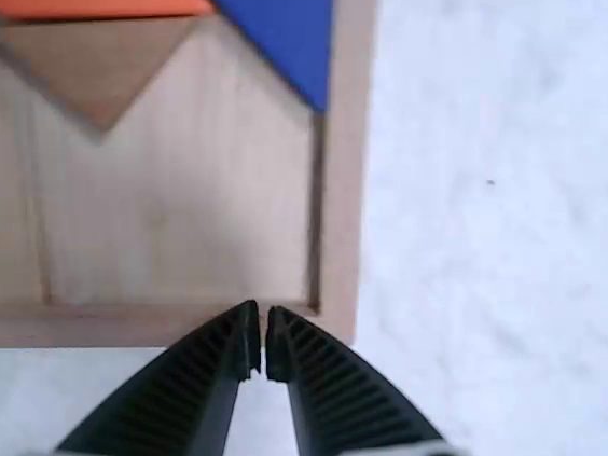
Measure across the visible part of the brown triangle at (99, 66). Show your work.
Actual size ≈ 2.6 cm
Edges: (97, 22), (102, 129)
Size in pixels = √((102 - 97)² + (129 - 22)²) = 107 px
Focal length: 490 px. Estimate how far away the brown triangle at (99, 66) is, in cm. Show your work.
Distance = focal length · actual size / size in pixels = 490 · 2.6 / 107 = 11.9 cm
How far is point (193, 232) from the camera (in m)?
0.141
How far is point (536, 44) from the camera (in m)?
0.124
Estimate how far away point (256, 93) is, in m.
0.128
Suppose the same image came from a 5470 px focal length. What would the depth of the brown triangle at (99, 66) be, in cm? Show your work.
Distance = focal length · actual size / size in pixels = 5470 · 2.6 / 107 = 132.9 cm
